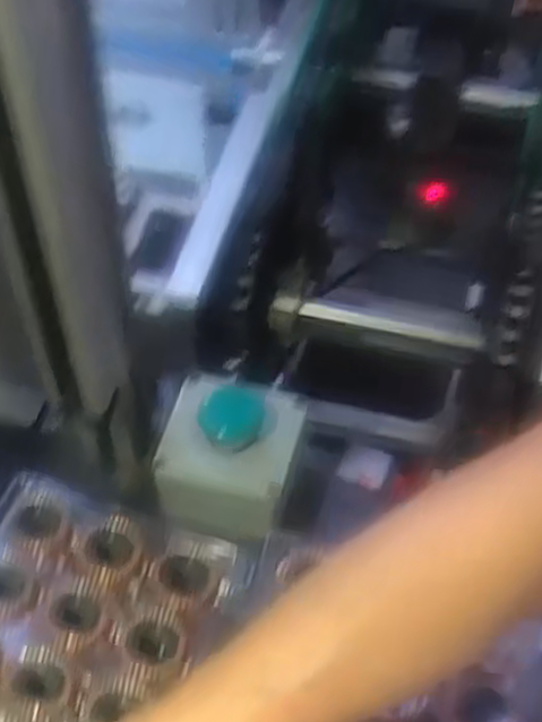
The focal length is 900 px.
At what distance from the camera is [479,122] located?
879mm

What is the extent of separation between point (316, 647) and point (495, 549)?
75mm

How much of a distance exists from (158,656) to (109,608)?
0.039m

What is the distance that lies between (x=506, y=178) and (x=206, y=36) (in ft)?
1.045

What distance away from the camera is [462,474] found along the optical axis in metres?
0.356

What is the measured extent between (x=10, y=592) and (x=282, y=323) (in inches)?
12.13

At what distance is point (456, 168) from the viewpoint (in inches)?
34.30

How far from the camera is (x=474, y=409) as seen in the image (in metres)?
0.677

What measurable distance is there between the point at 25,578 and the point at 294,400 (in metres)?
0.193

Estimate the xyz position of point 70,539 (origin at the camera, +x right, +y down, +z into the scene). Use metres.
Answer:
(-0.115, 0.102, 0.501)

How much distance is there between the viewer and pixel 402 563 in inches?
13.11

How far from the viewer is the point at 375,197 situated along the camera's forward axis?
93.4cm

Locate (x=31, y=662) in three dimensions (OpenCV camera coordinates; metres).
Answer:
(-0.128, 0.160, 0.452)

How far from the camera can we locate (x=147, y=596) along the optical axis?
48.3 cm

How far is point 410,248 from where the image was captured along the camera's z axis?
0.881 m

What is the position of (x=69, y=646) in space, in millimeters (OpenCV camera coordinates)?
(-108, 152, 458)

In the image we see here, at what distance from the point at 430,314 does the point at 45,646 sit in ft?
1.888

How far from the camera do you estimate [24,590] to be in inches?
18.87
